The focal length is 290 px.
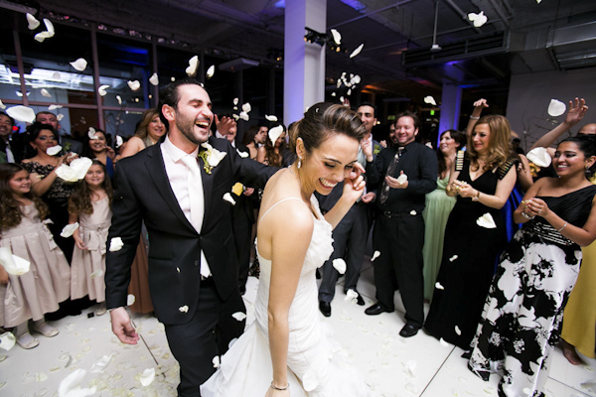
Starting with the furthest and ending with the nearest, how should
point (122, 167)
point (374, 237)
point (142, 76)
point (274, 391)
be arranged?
point (142, 76)
point (374, 237)
point (122, 167)
point (274, 391)

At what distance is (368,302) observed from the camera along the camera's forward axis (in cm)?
309

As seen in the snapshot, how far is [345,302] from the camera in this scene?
309cm

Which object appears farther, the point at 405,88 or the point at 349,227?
the point at 405,88

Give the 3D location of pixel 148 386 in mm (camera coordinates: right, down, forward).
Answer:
(-1017, 1281, 2006)

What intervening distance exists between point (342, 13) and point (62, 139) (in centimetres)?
584

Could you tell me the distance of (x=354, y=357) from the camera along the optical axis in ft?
7.48

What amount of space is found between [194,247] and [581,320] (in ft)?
9.42

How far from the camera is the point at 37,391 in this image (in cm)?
197

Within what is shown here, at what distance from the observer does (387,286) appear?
9.24 ft

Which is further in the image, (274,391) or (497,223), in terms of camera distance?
(497,223)

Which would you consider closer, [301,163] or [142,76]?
[301,163]

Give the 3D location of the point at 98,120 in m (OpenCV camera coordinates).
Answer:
(-4.52, -1.77, 6.69)

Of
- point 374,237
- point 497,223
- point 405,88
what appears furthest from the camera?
point 405,88

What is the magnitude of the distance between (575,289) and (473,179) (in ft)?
3.84

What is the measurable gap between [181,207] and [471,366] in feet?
7.56

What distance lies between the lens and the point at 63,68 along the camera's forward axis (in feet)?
20.6

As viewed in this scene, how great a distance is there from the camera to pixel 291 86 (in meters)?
4.78

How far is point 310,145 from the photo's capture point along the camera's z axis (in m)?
1.14

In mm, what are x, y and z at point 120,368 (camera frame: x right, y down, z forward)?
(-1312, 1260, 2182)

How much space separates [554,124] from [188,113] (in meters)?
10.1

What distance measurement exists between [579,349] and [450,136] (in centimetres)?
206

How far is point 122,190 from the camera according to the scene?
140 cm
